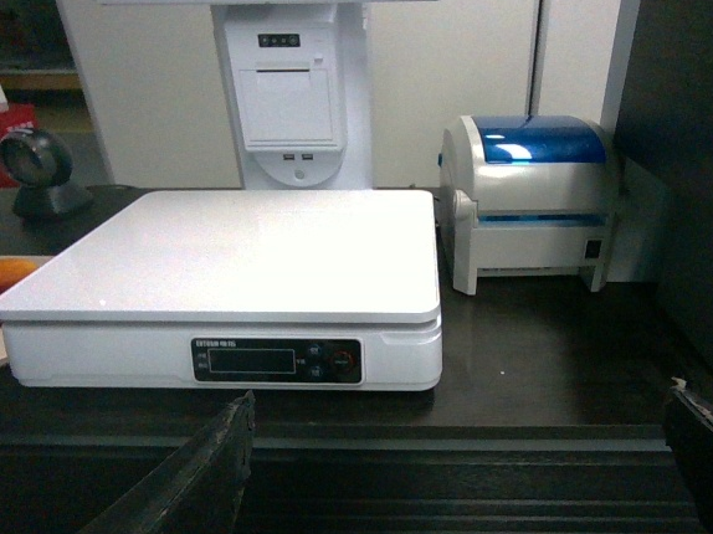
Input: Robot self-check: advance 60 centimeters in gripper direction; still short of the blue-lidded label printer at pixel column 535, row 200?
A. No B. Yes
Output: A
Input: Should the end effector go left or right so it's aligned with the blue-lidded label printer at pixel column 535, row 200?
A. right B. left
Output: A
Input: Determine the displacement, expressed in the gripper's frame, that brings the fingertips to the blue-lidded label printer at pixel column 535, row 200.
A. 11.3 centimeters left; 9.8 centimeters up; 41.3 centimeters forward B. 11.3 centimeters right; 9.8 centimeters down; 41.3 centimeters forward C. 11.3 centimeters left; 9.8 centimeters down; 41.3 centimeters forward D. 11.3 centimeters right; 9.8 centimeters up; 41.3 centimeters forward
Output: B
